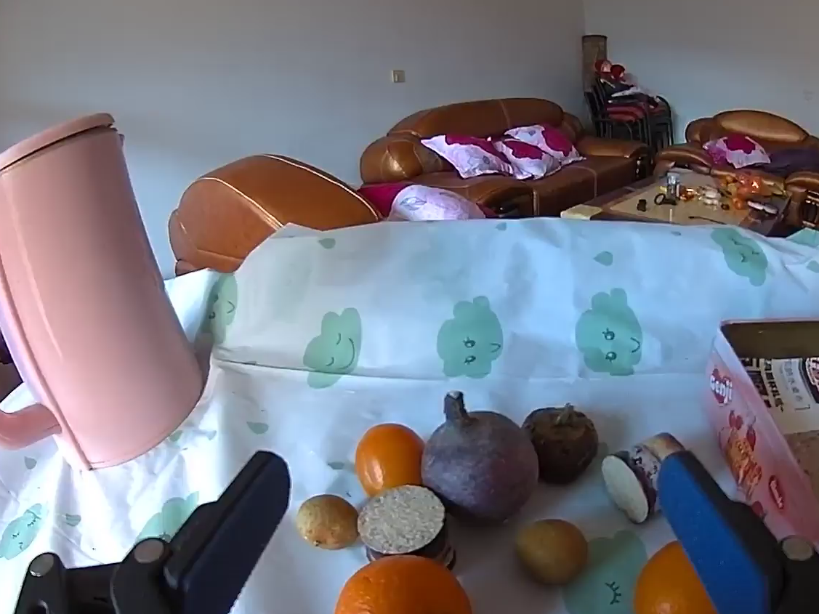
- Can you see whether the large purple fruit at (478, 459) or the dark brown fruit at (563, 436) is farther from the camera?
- That's the dark brown fruit.
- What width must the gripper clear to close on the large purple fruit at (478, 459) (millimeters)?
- Looks like 48 mm.
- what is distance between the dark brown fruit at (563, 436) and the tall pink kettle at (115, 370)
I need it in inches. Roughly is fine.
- The distance is about 11 in.
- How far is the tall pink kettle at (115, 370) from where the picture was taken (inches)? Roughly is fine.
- I'd estimate 8 in.
